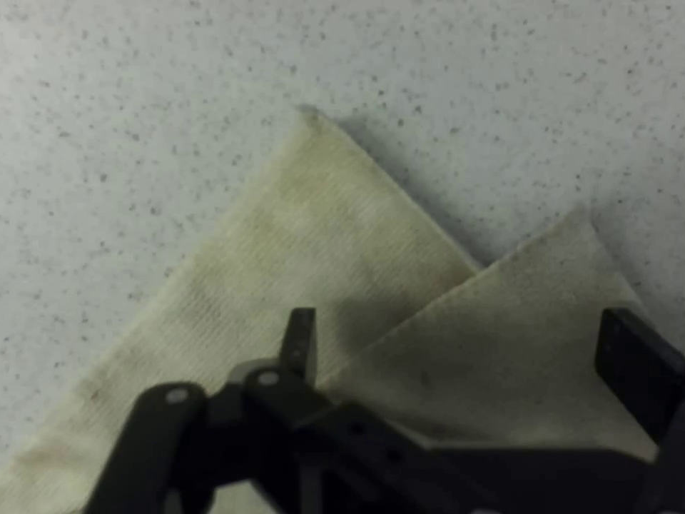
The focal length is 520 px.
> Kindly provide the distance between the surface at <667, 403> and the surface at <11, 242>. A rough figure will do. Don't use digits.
one hundred ninety-seven millimetres
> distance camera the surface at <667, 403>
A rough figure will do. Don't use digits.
one hundred twenty-four millimetres
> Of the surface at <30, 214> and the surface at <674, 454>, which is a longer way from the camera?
the surface at <30, 214>
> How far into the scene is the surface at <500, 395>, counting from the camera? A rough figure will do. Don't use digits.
one hundred seventy-nine millimetres
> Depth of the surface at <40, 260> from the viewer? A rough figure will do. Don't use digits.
one hundred seventy-six millimetres
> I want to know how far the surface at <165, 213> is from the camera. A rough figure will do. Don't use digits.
one hundred seventy-two millimetres
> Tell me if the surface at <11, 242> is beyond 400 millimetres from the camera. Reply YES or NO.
NO
